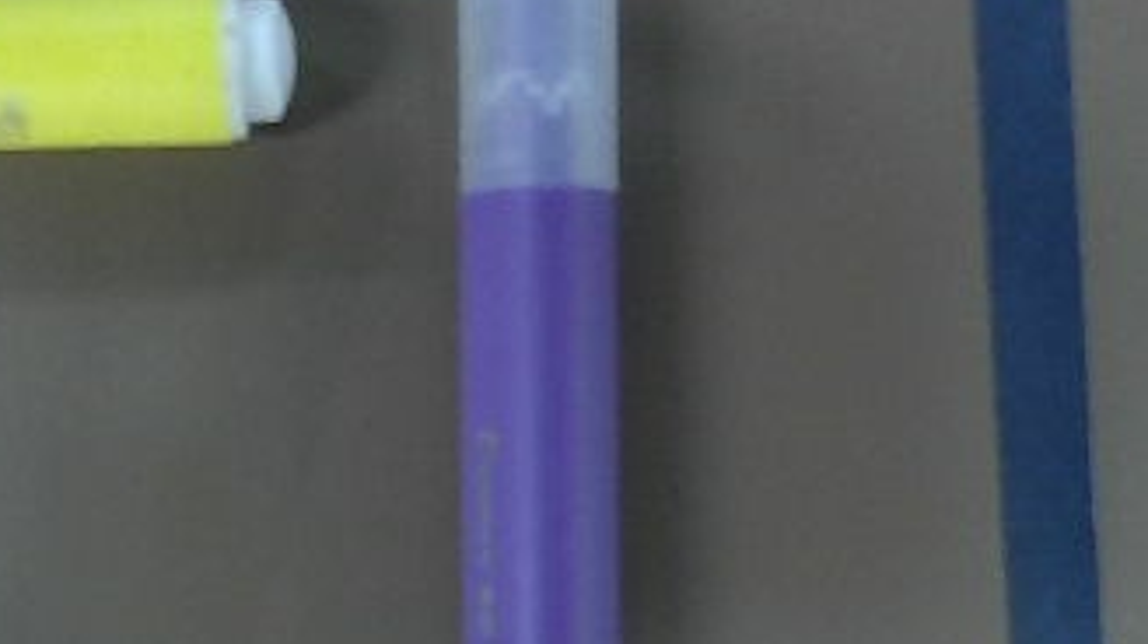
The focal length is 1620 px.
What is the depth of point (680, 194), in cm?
16.7
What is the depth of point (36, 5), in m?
0.15
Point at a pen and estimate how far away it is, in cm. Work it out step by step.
Location: (540, 642)
Opposite edges: (459, 493), (616, 493)
Size in the image = 616 - 459 = 157 px
Actual size ≈ 1.5 cm
Distance from the camera = focal length * actual size / size in the image = 1620 * 1.5 / 157 = 15.5 cm
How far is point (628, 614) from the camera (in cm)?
16.8
